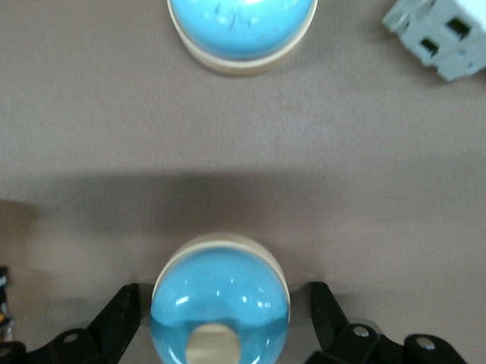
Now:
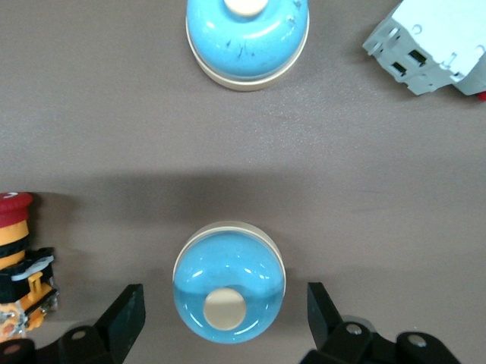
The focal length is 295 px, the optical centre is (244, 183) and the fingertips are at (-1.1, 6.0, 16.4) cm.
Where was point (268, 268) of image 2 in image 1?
[268, 294]
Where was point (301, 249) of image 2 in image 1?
[308, 266]
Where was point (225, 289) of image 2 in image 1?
[214, 325]
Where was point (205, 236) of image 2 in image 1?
[191, 253]
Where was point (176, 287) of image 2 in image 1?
[153, 318]
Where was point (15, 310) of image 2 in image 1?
out of view
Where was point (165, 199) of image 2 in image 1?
[144, 207]
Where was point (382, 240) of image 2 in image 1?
[406, 256]
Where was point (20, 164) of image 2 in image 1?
out of view
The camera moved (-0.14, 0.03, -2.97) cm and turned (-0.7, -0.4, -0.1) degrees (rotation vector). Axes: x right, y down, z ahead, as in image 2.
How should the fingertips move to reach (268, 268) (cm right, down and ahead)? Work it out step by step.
Match in image 1: (268, 294)
Lens distortion: small
Without the rotation = (268, 294) rotated by (0.7, 0.4, 0.1) degrees = (270, 290)
Shift in y = 290 − 268 = 22 px
Pixels from centre = 290 − 183 = 107 px
Depth = (focal length × move down − pixels from centre × move ahead) ÷ shift = (295 × 0.03 − 107 × (-2.97)) ÷ 22 = (8.85 − (-317.79)) ÷ 22 = 326.64 ÷ 22 = 14.8 cm
Right of the camera = (x − centre x) × depth ÷ focal length = (268 − 244) × 14.8 ÷ 295 = 1.2 cm
Down from the camera = (y − centre y) × depth ÷ focal length = (268 − 183) × 14.8 ÷ 295 = 4.3 cm
Offset = (right, down, depth) − fingertips = (1.2, 4.3, 14.8) − (-1.1, 6.0, 16.4) = (2.3, -1.7, -1.6) cm
Would the fingertips close on that exact spot? maybe
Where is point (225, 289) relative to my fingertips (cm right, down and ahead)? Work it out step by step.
Match in image 1: (214, 325)
Lens distortion: small
Without the rotation = (214, 325) rotated by (0.7, 0.4, 0.1) degrees = (216, 320)
Shift in y = 320 − 289 = 31 px
Pixels from centre = 320 − 183 = 137 px
Depth = (focal length × move down − pixels from centre × move ahead) ÷ shift = (295 × 0.03 − 137 × (-2.97)) ÷ 31 = (8.85 − (-406.89)) ÷ 31 = 415.74 ÷ 31 = 13.4 cm
Right of the camera = (x − centre x) × depth ÷ focal length = (225 − 244) × 13.4 ÷ 295 = -0.9 cm
Down from the camera = (y − centre y) × depth ÷ focal length = (289 − 183) × 13.4 ÷ 295 = 4.8 cm
Offset = (right, down, depth) − fingertips = (-0.9, 4.8, 13.4) − (-1.1, 6.0, 16.4) = (0.2, -1.2, -3.0) cm
Would the fingertips close on that exact spot? maybe
